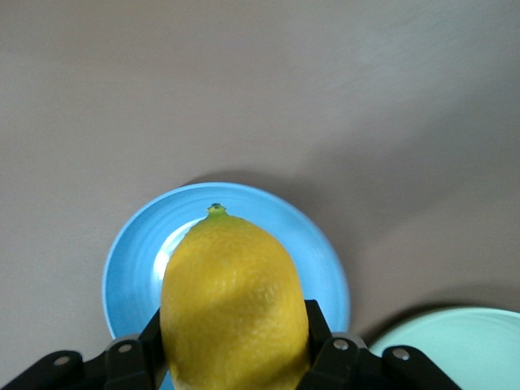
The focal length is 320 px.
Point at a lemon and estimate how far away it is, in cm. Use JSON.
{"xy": [236, 322], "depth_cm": 10.8}
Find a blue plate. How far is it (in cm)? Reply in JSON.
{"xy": [143, 247], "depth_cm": 25.6}
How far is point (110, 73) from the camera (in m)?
0.25
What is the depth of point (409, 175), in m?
0.24
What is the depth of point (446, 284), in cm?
24.8
